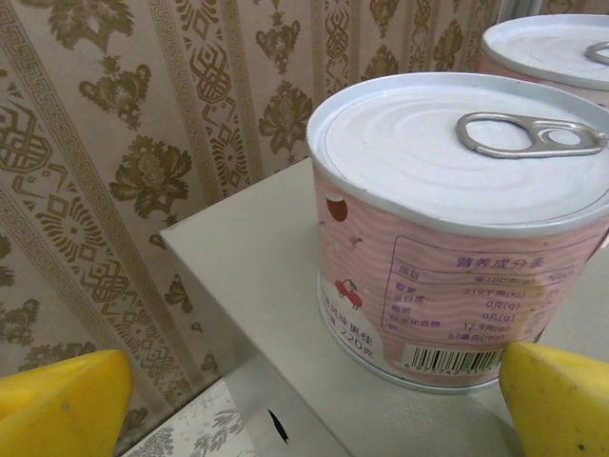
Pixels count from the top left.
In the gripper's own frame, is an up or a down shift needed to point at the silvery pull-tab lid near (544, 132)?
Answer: up
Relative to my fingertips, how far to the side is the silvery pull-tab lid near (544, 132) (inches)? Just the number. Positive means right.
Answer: +2
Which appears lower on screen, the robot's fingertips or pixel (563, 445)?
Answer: pixel (563, 445)
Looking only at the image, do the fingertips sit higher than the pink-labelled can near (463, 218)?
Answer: no
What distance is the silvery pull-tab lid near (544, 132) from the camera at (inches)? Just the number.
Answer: 3
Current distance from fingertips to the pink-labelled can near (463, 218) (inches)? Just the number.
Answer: 2
